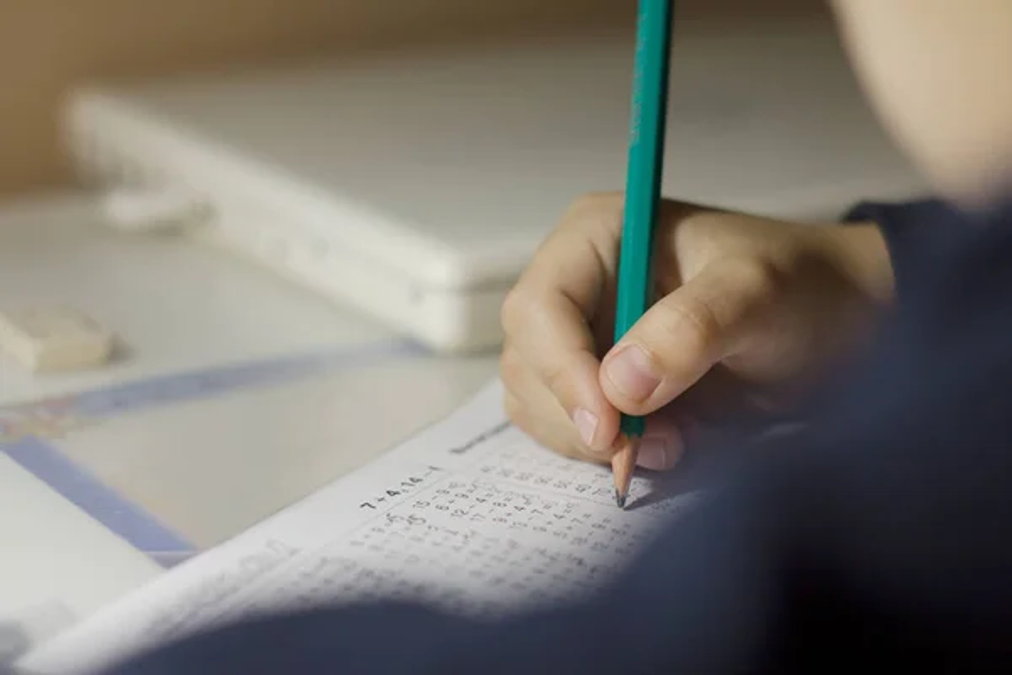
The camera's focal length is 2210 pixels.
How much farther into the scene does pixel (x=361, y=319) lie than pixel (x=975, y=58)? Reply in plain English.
Pixel (x=361, y=319) sits 20.7 centimetres further back.
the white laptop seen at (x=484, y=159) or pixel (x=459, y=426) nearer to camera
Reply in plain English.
That would be pixel (x=459, y=426).
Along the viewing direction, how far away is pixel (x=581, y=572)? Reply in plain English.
Estimated at 51.1 centimetres.
